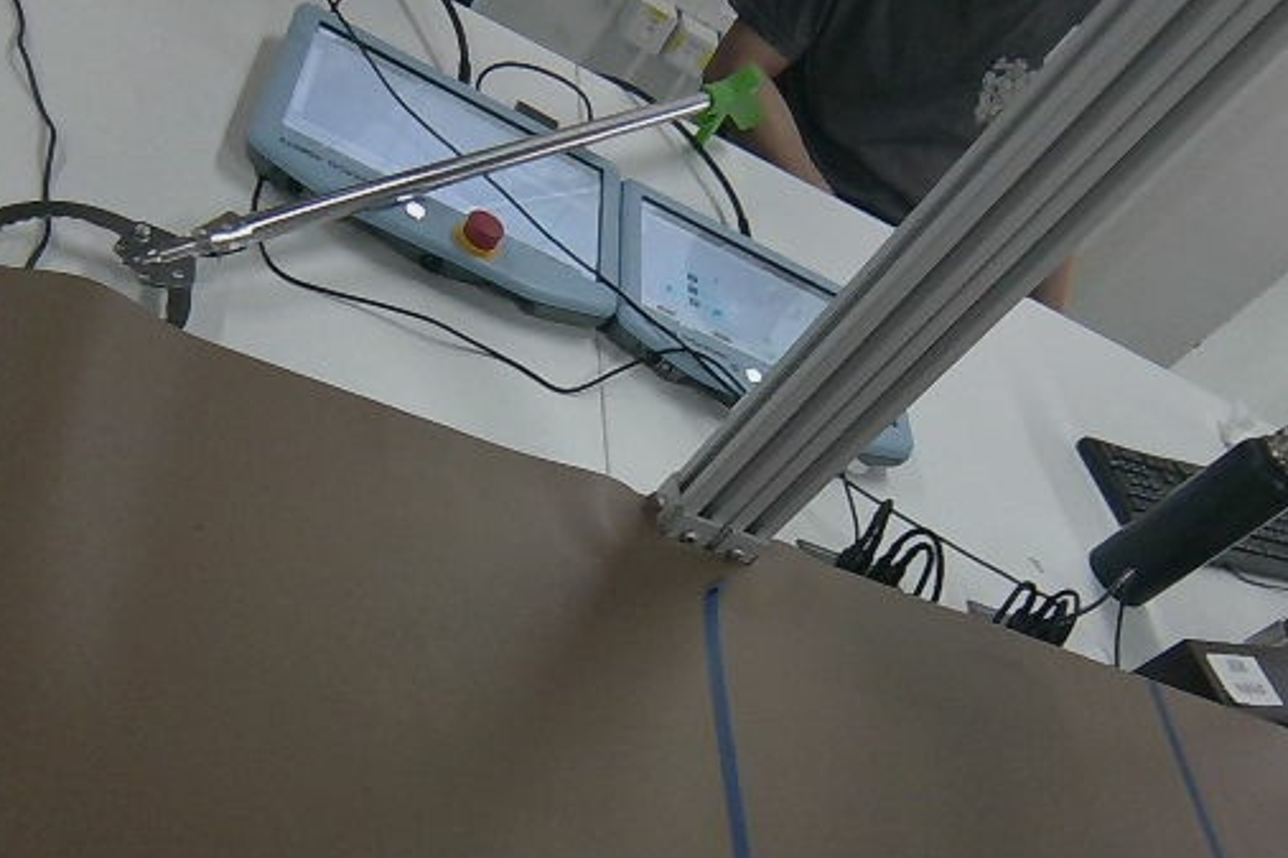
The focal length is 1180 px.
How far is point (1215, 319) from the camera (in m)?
2.228
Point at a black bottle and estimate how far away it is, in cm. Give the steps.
Position in the image: (1263, 474)
Endpoints: (1195, 477), (1239, 539)
Span in the image = sqrt((1239 - 1195)**2 + (539 - 477)**2) = 76 px
Actual span ~ 6.7 cm
Distance = focal length * actual span / span in the image = 1180 * 6.7 / 76 = 104.0 cm
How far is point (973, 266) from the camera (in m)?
0.532
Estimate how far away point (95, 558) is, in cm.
48.7
